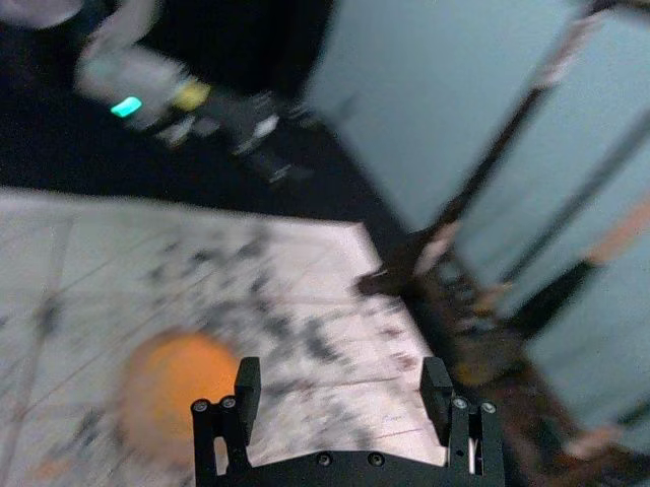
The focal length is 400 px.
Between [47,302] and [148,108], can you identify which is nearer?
[47,302]

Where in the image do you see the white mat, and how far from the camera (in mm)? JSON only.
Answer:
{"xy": [103, 274], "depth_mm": 356}

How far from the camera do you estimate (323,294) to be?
17.34 inches

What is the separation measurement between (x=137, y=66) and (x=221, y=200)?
0.184m

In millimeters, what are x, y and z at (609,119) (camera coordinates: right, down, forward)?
(281, -122, 387)

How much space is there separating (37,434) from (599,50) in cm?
57.4

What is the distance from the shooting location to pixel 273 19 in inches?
33.87

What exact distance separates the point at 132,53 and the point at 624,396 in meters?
0.545

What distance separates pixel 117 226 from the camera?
0.406 metres

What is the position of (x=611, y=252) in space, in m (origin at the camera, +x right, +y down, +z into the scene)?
(0.181, 0.005, 0.247)

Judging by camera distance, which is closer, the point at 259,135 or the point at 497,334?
the point at 497,334

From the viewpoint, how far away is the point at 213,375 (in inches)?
12.08

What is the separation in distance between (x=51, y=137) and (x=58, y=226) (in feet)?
0.559

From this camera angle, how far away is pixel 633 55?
373mm

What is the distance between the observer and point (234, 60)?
2.943ft

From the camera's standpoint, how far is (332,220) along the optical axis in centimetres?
56.3

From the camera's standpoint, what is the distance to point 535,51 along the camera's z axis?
0.457 meters

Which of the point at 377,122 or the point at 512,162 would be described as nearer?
the point at 512,162
